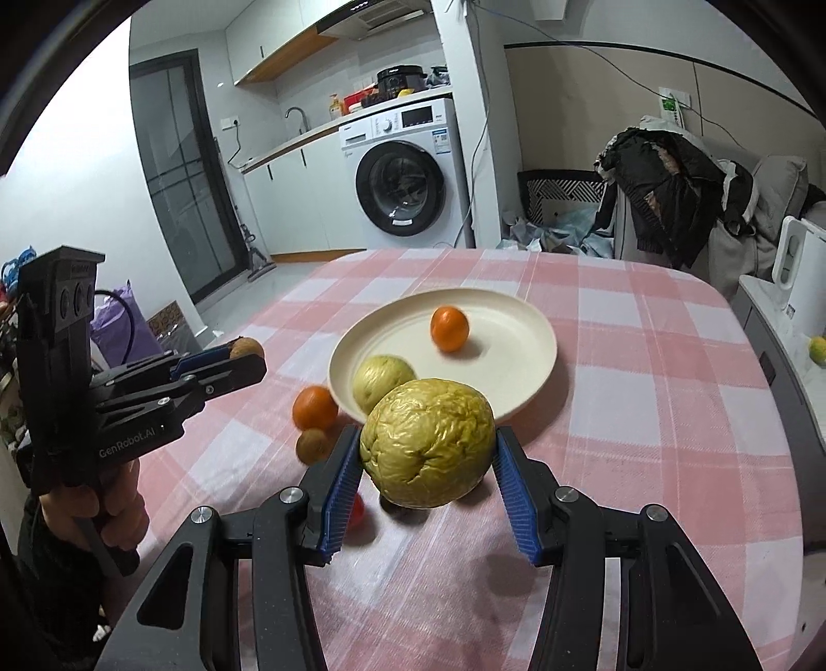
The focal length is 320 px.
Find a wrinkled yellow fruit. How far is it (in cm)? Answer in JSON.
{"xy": [428, 438], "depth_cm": 9.3}
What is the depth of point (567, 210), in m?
1.53
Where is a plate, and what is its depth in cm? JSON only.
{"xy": [506, 360], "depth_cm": 26.8}
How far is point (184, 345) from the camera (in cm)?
127.6
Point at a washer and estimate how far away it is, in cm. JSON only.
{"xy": [402, 155], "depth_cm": 121.3}
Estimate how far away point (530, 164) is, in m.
1.49
